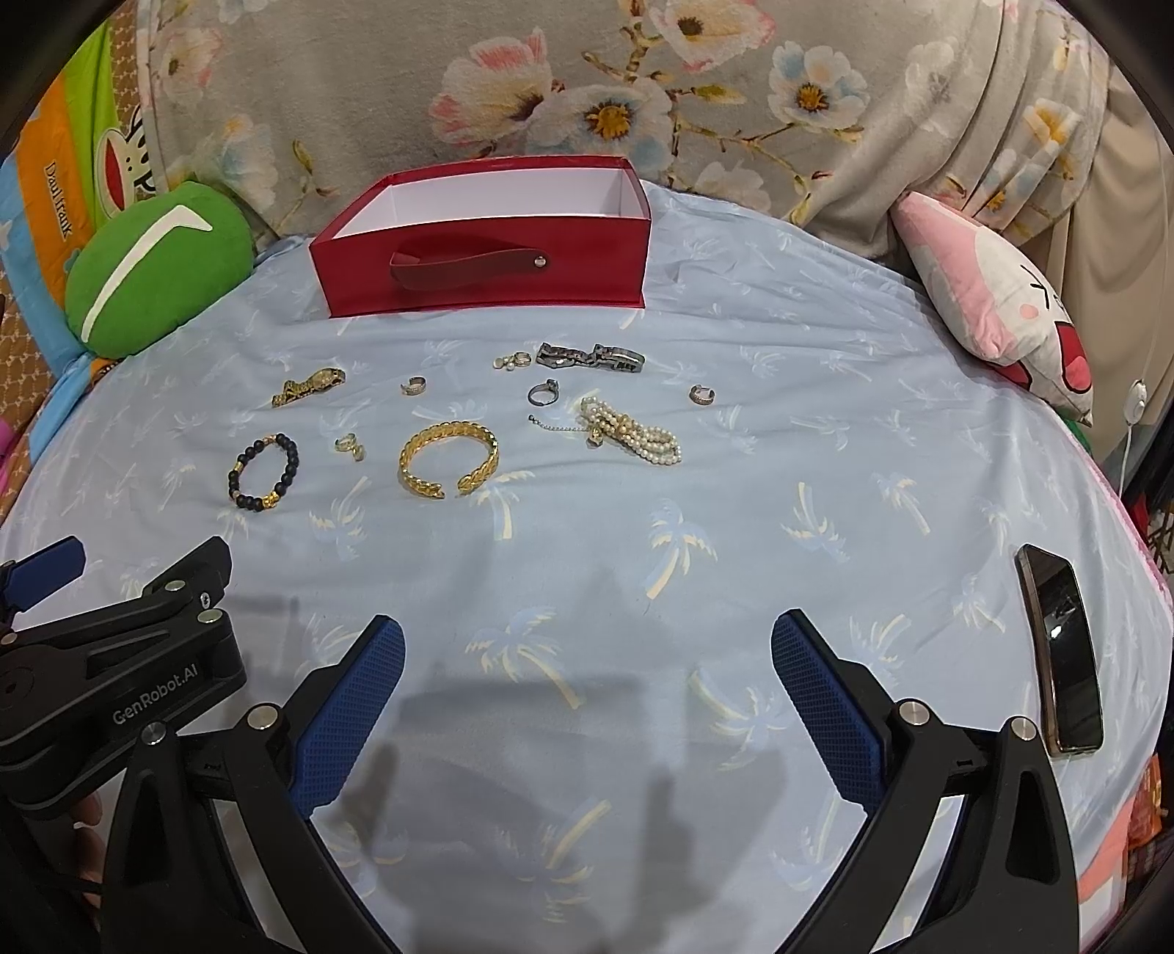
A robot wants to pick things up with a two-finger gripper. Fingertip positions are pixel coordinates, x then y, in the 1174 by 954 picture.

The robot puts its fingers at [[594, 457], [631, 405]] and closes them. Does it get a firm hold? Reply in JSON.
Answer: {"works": true}

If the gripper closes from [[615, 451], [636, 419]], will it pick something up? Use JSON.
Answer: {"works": true}

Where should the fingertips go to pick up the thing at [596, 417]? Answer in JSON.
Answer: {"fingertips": [[607, 451], [643, 416]]}

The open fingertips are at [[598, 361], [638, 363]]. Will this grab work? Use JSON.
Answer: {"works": false, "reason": "too_narrow"}

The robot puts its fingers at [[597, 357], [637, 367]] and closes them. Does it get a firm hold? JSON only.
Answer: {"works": false, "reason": "too_narrow"}

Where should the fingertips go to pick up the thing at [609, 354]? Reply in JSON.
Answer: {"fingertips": [[607, 343], [625, 385]]}

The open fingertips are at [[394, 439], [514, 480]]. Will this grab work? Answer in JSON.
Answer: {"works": true}

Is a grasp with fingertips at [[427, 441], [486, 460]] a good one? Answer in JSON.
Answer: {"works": false, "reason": "too_narrow"}

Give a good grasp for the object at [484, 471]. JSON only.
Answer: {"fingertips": [[388, 447], [519, 470]]}

